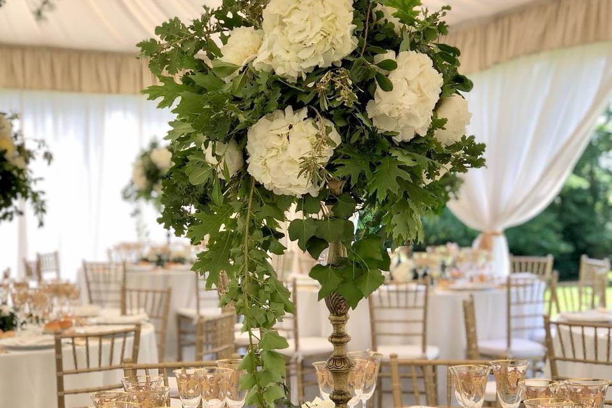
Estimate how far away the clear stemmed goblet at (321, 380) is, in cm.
170.5
